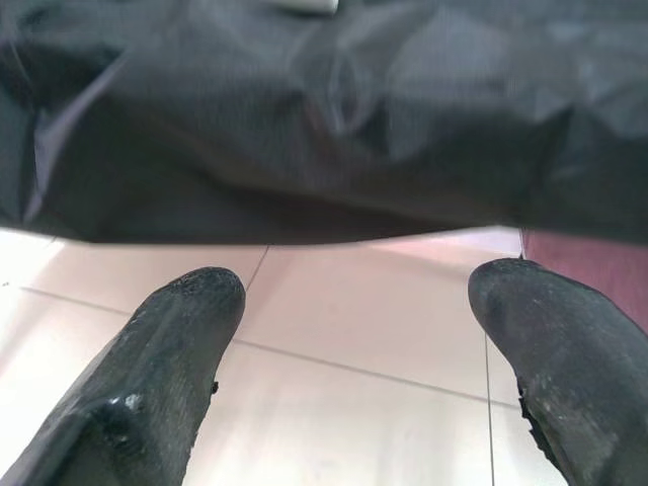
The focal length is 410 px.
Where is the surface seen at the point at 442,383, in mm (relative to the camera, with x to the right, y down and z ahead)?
(244, 300, 834)

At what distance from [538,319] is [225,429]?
2.515ft

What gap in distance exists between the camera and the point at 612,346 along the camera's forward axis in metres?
0.062

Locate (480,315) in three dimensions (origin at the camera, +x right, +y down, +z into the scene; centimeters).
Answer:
(3.7, 1.8, 9.6)

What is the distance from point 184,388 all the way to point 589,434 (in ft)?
0.217

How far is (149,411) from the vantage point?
61 millimetres

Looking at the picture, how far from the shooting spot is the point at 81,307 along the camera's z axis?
91.6cm

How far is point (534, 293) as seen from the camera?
7.9 cm

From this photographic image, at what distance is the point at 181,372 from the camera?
0.068 meters

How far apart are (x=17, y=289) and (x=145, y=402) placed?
107.6 cm

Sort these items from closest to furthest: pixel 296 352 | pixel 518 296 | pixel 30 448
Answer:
1. pixel 30 448
2. pixel 518 296
3. pixel 296 352

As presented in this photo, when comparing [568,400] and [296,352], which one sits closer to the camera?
[568,400]

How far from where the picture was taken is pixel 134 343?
0.217 ft

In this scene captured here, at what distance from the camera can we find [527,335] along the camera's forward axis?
7.8 centimetres

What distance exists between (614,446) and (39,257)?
107.0 centimetres

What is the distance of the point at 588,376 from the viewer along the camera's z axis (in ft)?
0.206

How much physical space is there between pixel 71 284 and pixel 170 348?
95.8cm

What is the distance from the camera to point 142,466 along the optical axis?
0.202ft

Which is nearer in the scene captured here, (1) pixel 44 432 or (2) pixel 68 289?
(1) pixel 44 432

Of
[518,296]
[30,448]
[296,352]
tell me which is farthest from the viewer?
[296,352]

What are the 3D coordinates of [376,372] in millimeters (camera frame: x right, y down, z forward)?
(108, 280, 845)
